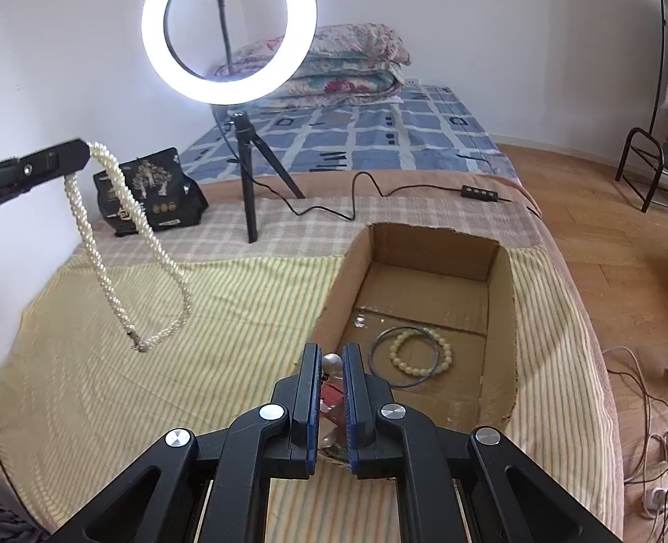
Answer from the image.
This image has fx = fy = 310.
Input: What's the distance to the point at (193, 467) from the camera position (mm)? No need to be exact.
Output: The point at (193, 467) is at a depth of 59 millimetres.
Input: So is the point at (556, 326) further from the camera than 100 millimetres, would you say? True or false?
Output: true
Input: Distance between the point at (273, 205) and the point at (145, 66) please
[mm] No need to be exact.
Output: The 3D distance between the point at (273, 205) and the point at (145, 66) comes to 716 millimetres.
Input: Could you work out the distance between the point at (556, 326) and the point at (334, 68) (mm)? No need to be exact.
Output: The straight-line distance between the point at (556, 326) and the point at (334, 68) is 1058 millimetres.
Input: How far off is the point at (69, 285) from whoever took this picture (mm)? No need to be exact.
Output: The point at (69, 285) appears at a camera distance of 441 millimetres.
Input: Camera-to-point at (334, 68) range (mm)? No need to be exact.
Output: The distance between the lens and the point at (334, 68) is 934 millimetres.
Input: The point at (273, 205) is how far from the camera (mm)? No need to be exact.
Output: The camera is separated from the point at (273, 205) by 535 millimetres.
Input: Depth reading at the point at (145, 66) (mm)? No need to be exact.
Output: The distance between the lens and the point at (145, 66) is 657 millimetres.
